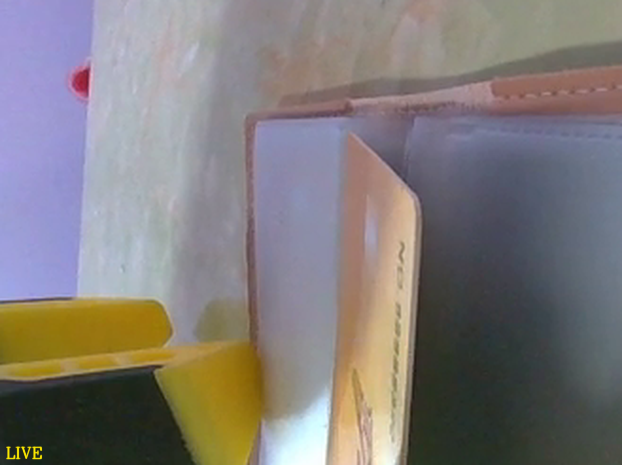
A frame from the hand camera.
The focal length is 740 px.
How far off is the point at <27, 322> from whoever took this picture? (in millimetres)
254 millimeters
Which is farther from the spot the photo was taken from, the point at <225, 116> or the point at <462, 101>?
The point at <225, 116>
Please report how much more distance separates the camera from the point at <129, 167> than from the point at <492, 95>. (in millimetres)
285 millimeters
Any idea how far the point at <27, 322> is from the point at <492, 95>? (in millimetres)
195 millimeters
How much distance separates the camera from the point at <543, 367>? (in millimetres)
97 millimeters
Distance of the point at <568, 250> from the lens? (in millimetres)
94 millimeters
